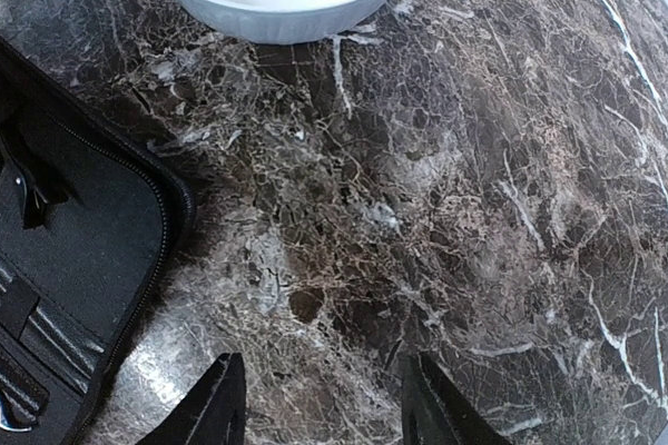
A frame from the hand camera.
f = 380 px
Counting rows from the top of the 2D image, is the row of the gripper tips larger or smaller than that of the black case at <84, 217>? Larger
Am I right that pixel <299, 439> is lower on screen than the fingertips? Yes
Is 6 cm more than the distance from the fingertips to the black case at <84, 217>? No
